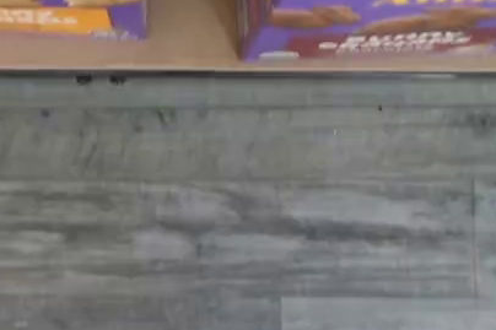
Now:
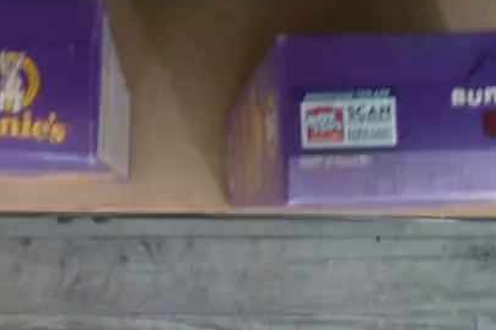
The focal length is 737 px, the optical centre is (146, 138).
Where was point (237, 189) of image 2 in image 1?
[252, 24]
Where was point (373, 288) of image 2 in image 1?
[376, 155]
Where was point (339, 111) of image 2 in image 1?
out of view
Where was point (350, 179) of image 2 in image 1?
out of view
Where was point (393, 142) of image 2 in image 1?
out of view
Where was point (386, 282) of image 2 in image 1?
[387, 149]
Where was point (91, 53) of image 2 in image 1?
out of view
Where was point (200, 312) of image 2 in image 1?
[211, 178]
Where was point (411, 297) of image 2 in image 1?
[412, 162]
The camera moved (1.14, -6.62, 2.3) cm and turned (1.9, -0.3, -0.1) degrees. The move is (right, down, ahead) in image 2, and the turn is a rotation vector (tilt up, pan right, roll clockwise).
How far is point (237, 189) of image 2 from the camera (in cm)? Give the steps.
Match in image 1: (252, 24)
Lens distortion: small
Corrected for the turn = (252, 24) rotated by (-1.9, 0.3, 0.1) degrees = (256, 49)
Parallax in y = 49 - 189 = -140 px
Pixels from centre = 49 - 138 = -89 px
Depth = (focal length * move down - pixels from centre * move ahead) / parallax = (737 * (-6.62) - (-89) * 2.3) / (-140) = (-4878.94 - (-204.7)) / (-140) = -4674.24 / (-140) = 33.4 cm
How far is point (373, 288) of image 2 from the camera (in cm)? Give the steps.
Match in image 1: (376, 155)
Lens distortion: small
Corrected for the turn = (376, 155) rotated by (-1.9, 0.3, 0.1) degrees = (380, 180)
Parallax in y = 180 - 288 = -108 px
Pixels from centre = 180 - 138 = 42 px
Depth = (focal length * move down - pixels from centre * move ahead) / parallax = (737 * (-6.62) - 42 * 2.3) / (-108) = (-4878.94 - 96.6) / (-108) = -4975.54 / (-108) = 46.1 cm
